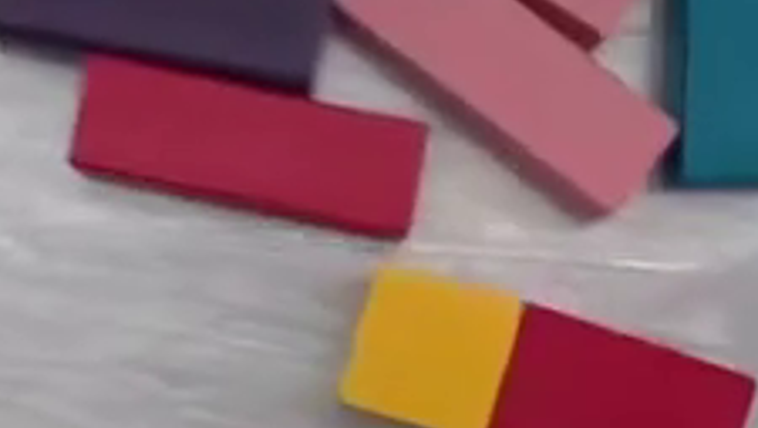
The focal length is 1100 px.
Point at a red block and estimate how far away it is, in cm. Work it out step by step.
Location: (210, 139)
Endpoints: (81, 112), (420, 185)
Span in pixels = √((420 − 81)² + (185 − 112)²) = 347 px
Actual span ≈ 7.4 cm
Distance = focal length × actual span ÷ span in pixels = 1100 × 7.4 ÷ 347 = 23.5 cm
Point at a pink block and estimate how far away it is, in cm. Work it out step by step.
Location: (567, 123)
Endpoints: (471, 115), (541, 25)
Span in pixels = √((541 − 471)² + (115 − 25)²) = 114 px
Actual span ≈ 2.4 cm
Distance = focal length × actual span ÷ span in pixels = 1100 × 2.4 ÷ 114 = 23.2 cm
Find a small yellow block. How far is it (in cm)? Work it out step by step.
Location: (443, 325)
Endpoints: (359, 329), (504, 372)
Span in pixels = √((504 − 359)² + (372 − 329)²) = 151 px
Actual span ≈ 3.0 cm
Distance = focal length × actual span ÷ span in pixels = 1100 × 3.0 ÷ 151 = 21.9 cm
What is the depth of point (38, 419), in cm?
25.5
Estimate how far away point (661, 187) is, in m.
0.246
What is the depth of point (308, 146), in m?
0.235
